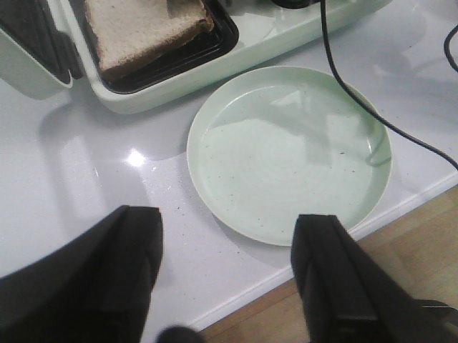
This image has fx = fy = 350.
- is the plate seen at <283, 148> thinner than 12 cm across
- nope
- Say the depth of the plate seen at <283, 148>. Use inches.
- 13.5 in.
